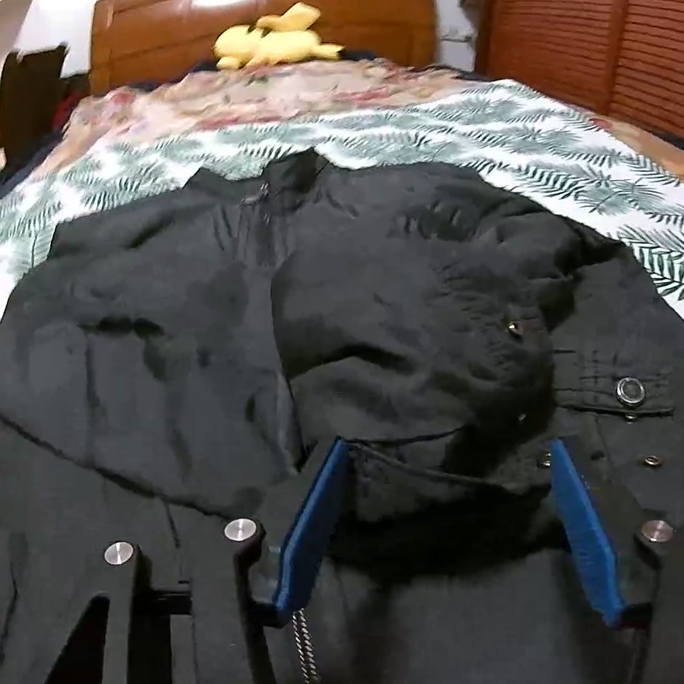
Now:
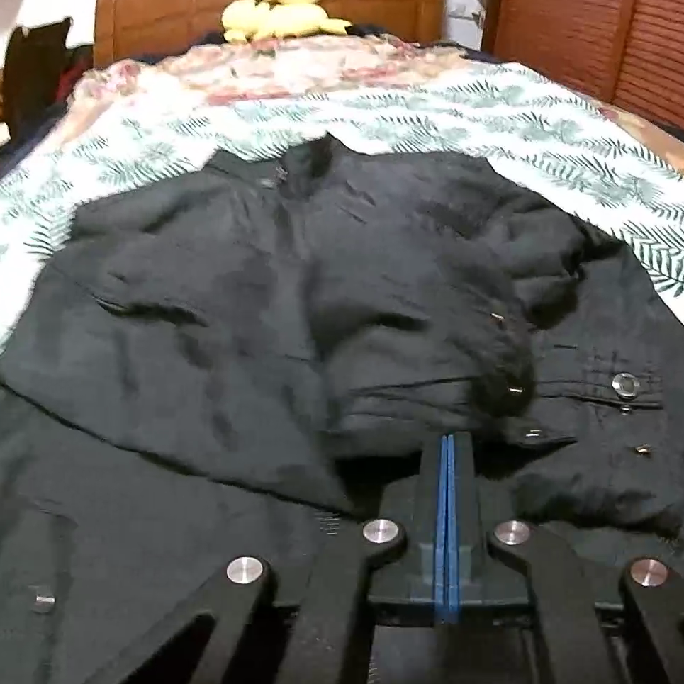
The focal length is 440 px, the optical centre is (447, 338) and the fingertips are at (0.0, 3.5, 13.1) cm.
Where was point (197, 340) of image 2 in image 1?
[164, 353]
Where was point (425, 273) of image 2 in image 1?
[408, 283]
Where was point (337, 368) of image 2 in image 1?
[307, 383]
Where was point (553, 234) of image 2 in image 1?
[547, 236]
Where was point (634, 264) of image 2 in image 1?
[634, 266]
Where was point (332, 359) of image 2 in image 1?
[301, 372]
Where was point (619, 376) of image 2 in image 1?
[622, 381]
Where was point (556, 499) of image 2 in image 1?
[552, 522]
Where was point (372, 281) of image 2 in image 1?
[350, 291]
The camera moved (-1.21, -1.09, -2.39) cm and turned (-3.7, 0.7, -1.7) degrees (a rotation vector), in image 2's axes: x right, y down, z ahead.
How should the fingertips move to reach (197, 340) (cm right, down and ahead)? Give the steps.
Match in image 1: (164, 353)
Lens distortion: too large to triangulate
Depth ≈ 22.6 cm
Right of the camera ≈ -14.6 cm
Down from the camera ≈ 0.1 cm
From the fingertips = (right, down, depth) - fingertips = (-14.6, 0.1, 22.6) - (0.0, 3.5, 13.1) = (-14.6, -3.4, 9.5) cm
Between the fingers? no
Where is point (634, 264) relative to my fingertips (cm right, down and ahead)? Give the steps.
Match in image 1: (634, 266)
Lens distortion: large, but it has little effect on this depth
Corrected for the turn = (634, 266) rotated by (3.7, -0.7, 1.7) degrees = (632, 243)
Parallax in y = 243 - 264 = -21 px
Pixels from centre = 243 - 338 = -95 px
Depth = (focal length * move down - pixels from centre * move ahead) / parallax = (440 * (-1.09) - (-95) * (-2.39)) / (-21) = (-479.6 - 227.05) / (-21) = -706.65 / (-21) = 33.6 cm
Right of the camera ≈ 15.5 cm
Down from the camera ≈ -6.1 cm
From the fingertips = (right, down, depth) - fingertips = (15.5, -6.1, 33.6) - (0.0, 3.5, 13.1) = (15.5, -9.6, 20.5) cm
Between the fingers? no
